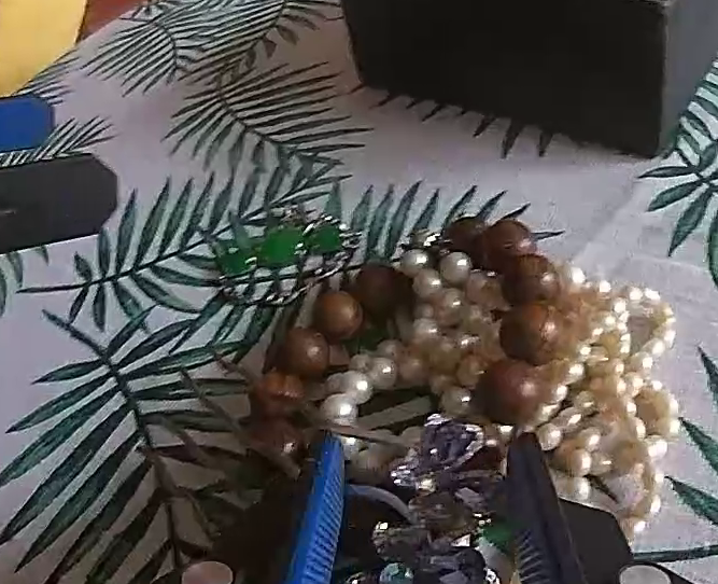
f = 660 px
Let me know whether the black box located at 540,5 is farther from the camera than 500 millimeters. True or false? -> false
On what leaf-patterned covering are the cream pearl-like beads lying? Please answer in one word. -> Tablecloth
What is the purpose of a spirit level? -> A spirit level is used to check whether a surface is horizontal or vertical.
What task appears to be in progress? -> Picking up jewellery
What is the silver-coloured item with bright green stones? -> It is a piece of jewellery that resembles a bracelet.
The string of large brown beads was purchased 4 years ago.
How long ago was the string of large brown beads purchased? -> 4 years ago
